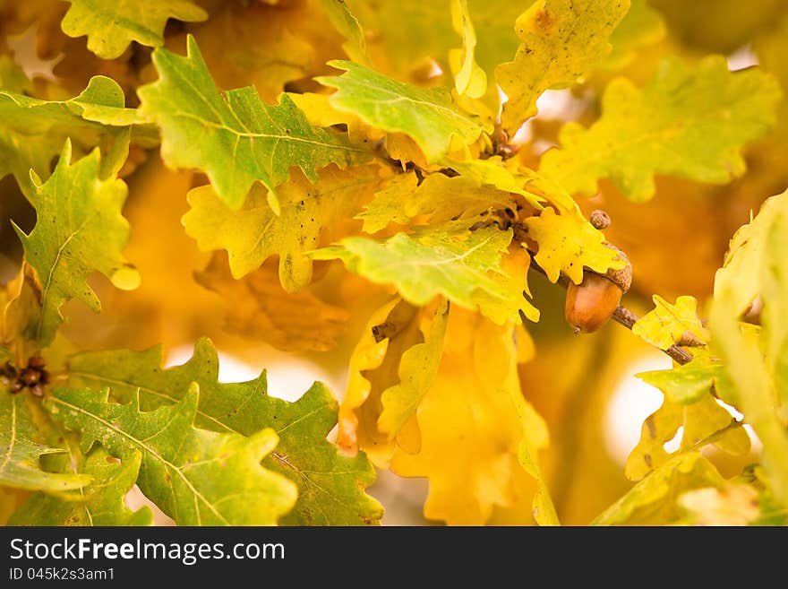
Determine whether the acorn is narrower than 0.029 metres. True or false? -> True
Next: overall length of the acorn. -> 0.025 metres
dist the yellow oak leaf at (283, 227) to the thin brown branch at (626, 320)? -> 0.107 metres
Using depth, how far is the acorn at (596, 296) from the yellowish-green leaf at (248, 417)? -> 0.108 metres
What is the longest measurement of the yellowish-green leaf at (248, 417)? -> 0.099 metres
